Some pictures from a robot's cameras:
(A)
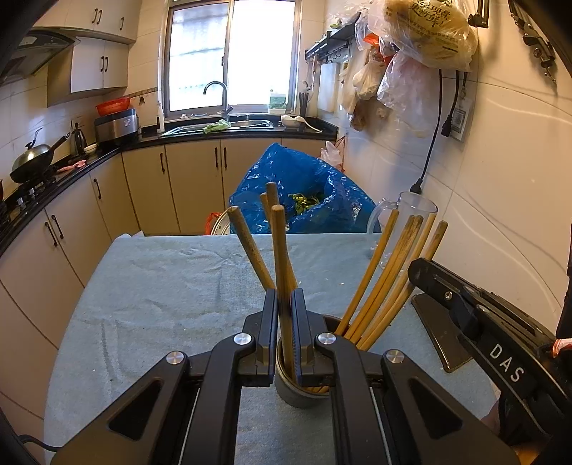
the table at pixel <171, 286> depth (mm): 337
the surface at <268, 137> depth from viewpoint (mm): 1228
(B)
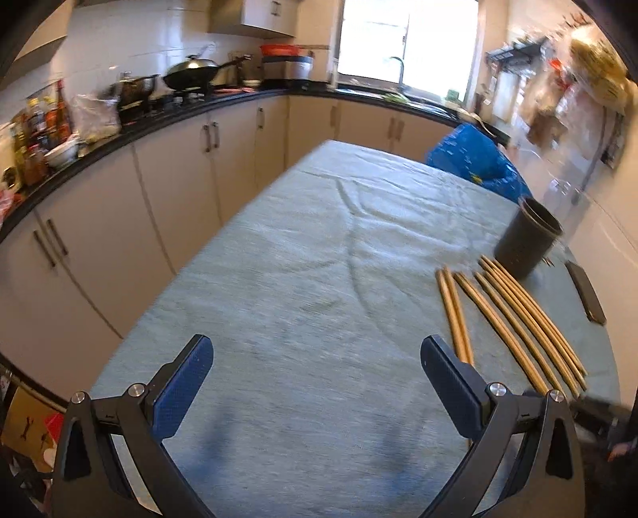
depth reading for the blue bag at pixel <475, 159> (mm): 687
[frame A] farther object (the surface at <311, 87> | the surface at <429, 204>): surface at <311, 87>
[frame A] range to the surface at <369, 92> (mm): 651
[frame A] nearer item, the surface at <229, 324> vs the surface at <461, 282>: surface at <461, 282>
